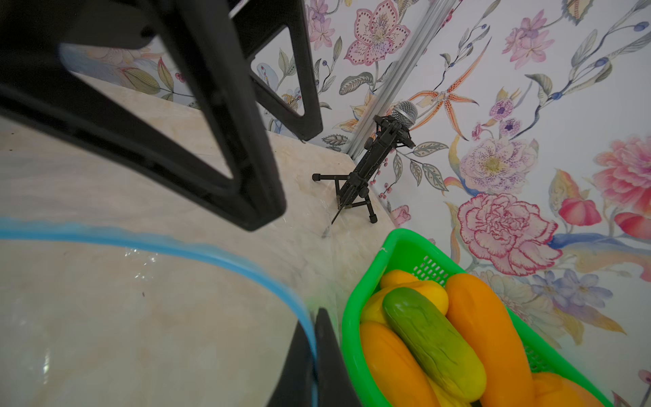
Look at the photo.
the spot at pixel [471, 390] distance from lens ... 21.6 cm
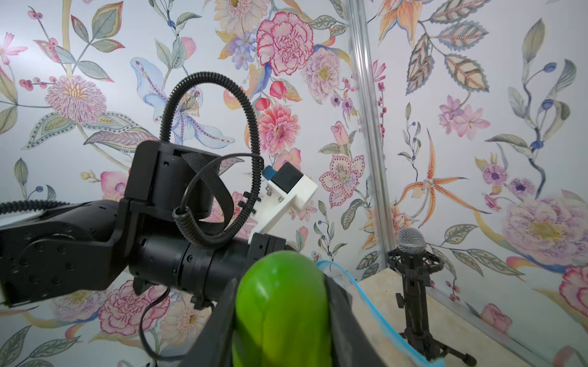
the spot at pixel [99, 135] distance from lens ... 46.0 cm
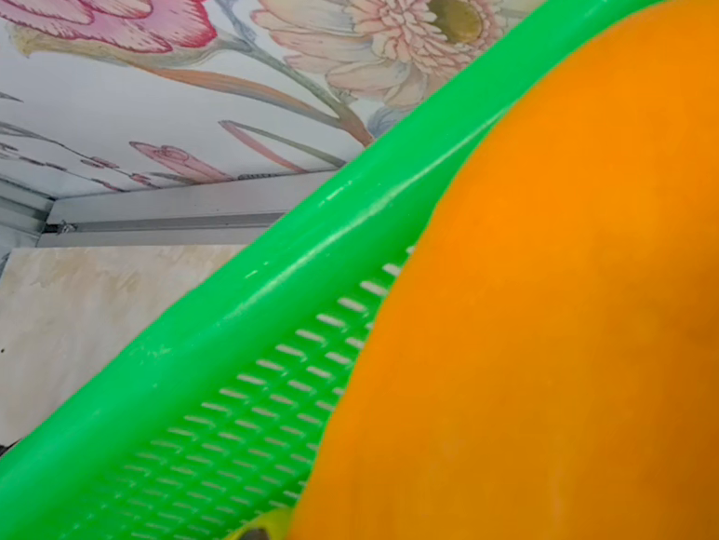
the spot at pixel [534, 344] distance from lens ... 7.0 cm
